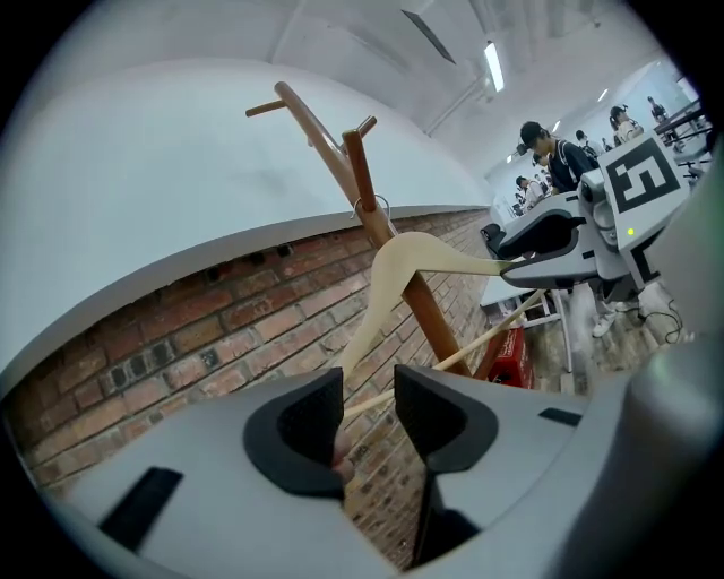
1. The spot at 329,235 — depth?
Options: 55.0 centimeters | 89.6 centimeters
55.0 centimeters
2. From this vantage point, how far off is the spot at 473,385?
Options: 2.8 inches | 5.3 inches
2.8 inches
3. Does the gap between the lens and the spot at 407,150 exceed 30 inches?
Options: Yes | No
Yes
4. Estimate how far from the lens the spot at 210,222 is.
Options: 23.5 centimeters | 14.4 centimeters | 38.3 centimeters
23.5 centimeters
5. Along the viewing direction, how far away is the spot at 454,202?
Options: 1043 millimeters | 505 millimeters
1043 millimeters
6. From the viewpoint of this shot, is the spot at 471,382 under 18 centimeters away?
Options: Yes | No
Yes
